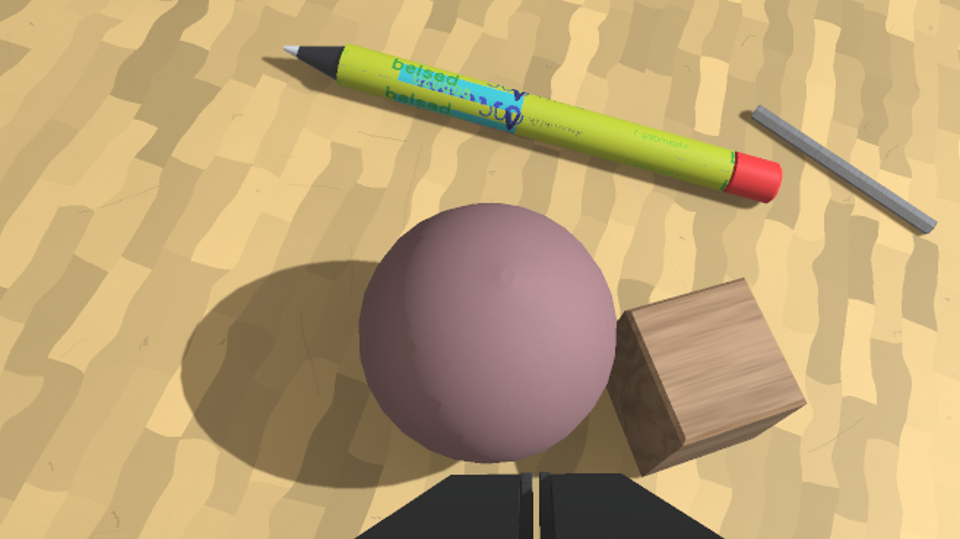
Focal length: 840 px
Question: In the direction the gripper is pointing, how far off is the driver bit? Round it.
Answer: about 7 in

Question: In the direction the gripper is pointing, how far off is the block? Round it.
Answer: about 3 in

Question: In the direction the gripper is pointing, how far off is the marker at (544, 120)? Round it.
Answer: about 6 in

